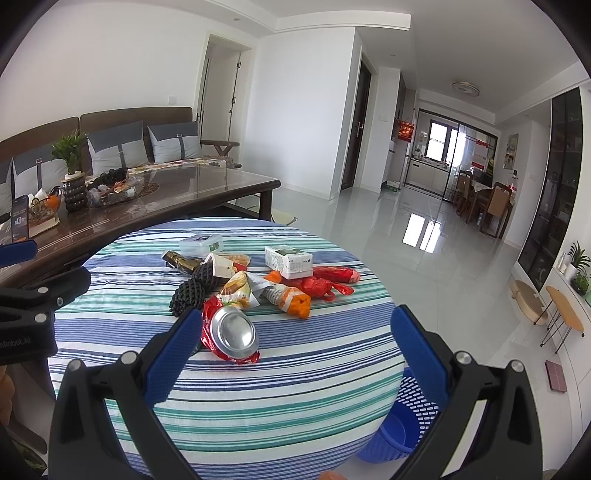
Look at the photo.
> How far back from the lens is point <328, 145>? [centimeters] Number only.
244.1
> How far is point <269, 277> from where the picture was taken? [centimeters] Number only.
39.0
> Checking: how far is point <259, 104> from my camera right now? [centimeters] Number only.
261.4
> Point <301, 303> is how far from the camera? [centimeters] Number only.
33.8
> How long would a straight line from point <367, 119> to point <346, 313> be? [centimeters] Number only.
378.0
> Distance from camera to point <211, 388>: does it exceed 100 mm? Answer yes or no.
Yes
